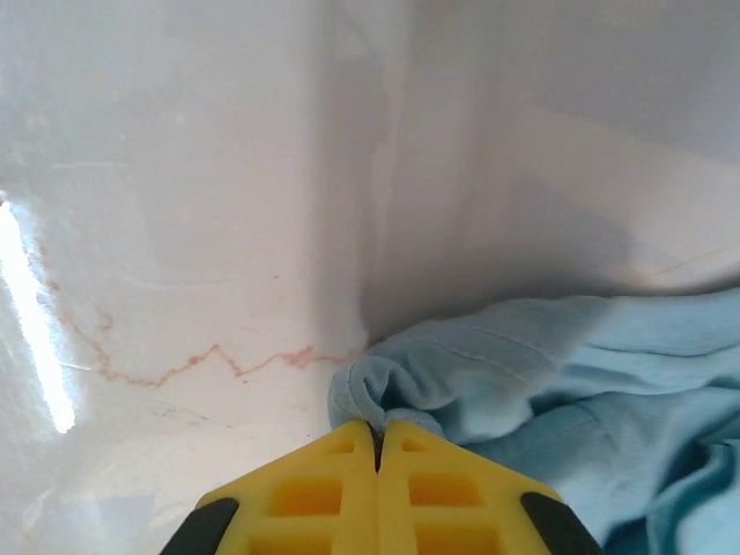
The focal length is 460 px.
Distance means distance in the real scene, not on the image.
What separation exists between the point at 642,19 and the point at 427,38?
0.046 meters

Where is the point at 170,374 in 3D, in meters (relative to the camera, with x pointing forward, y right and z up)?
(0.107, -0.047, -0.023)

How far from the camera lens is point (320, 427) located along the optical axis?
0.415 feet

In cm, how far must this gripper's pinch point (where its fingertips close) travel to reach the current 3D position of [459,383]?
2.9

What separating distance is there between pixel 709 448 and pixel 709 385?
21 mm

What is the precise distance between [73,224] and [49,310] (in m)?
0.021

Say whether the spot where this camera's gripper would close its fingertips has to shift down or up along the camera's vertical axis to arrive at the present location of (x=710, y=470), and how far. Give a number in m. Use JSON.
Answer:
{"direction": "down", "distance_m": 0.028}

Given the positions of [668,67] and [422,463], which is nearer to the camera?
[422,463]

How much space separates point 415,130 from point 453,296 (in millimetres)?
43

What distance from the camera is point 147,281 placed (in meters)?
0.095

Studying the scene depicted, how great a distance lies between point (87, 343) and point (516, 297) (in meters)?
0.103

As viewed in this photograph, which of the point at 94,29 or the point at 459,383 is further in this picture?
the point at 459,383

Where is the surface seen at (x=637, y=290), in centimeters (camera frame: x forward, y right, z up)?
(12.8, 7.6, -0.4)

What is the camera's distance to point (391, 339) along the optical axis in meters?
0.112

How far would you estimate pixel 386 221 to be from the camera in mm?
100

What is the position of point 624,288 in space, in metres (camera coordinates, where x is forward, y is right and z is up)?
(0.127, 0.071, -0.003)

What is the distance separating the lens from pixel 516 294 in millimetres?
119

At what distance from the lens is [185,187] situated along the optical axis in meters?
0.087

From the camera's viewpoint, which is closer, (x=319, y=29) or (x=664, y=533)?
(x=319, y=29)

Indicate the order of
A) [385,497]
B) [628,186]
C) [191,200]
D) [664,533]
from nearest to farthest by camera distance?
[385,497] → [191,200] → [628,186] → [664,533]

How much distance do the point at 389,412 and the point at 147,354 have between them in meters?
0.057

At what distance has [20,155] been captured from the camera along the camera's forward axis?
7.9 cm

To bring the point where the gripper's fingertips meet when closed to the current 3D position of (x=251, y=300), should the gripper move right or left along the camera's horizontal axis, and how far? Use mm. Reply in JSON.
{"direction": "left", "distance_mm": 28}

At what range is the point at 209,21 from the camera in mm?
75

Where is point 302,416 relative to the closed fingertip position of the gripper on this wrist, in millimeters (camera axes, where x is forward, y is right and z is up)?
(29, -20, -3)

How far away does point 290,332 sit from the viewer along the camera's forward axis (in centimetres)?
10.9

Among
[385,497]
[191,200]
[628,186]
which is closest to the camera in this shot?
[385,497]
